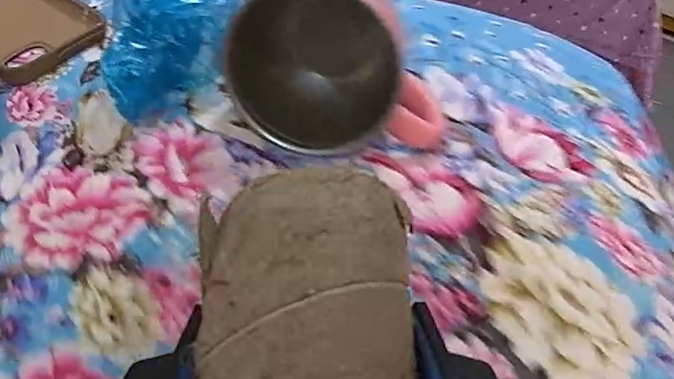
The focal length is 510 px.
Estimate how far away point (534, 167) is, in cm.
22.4
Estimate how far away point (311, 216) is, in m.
0.111
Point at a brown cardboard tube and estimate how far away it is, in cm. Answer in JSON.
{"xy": [303, 350], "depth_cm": 8.9}
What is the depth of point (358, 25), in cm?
21.9
